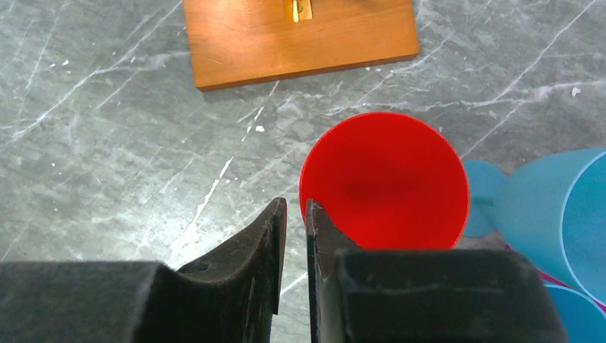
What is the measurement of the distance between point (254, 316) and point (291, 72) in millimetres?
262

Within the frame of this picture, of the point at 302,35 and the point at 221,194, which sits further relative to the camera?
the point at 221,194

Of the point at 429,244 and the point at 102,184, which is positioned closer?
the point at 429,244

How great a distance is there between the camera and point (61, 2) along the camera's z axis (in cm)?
32.9

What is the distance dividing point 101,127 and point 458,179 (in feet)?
1.07

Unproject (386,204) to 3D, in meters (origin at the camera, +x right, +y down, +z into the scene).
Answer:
(0.048, 0.019, 0.192)

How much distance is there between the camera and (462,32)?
32.3 cm

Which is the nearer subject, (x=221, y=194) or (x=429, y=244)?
(x=429, y=244)

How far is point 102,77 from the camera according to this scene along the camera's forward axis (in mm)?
329

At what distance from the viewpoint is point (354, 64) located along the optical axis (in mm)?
311

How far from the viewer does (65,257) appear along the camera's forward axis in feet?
1.08

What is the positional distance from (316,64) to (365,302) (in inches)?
11.63

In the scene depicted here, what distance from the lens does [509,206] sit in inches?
8.16

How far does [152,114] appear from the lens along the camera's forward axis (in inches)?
12.92

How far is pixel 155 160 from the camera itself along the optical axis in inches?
12.93

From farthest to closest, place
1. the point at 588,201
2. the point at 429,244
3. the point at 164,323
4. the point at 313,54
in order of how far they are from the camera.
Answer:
1. the point at 313,54
2. the point at 588,201
3. the point at 429,244
4. the point at 164,323

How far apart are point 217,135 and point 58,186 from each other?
166 mm

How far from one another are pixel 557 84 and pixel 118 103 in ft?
1.43

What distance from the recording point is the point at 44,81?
12.99 inches

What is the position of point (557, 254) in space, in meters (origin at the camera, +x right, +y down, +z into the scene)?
(0.126, 0.041, 0.162)

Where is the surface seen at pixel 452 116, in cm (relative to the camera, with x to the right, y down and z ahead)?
(14.8, -5.4, 32.3)

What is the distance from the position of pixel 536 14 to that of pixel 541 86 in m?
0.07

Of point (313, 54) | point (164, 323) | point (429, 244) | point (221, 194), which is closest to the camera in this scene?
point (164, 323)
